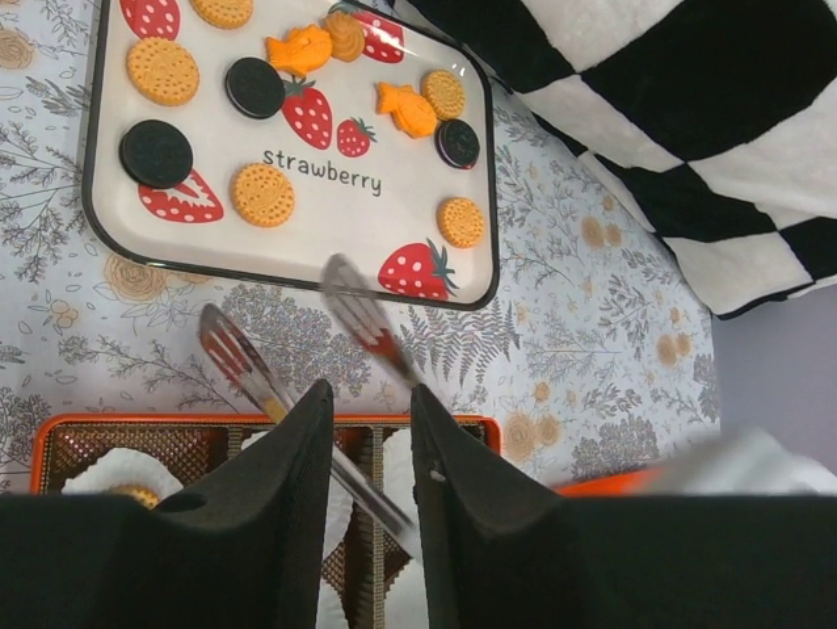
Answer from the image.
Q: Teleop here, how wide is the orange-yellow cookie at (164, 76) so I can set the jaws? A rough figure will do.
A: Roughly 0.05m
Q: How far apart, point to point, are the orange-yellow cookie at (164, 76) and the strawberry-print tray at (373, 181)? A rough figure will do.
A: Roughly 0.18m
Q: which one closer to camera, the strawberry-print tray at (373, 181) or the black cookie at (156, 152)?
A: The black cookie
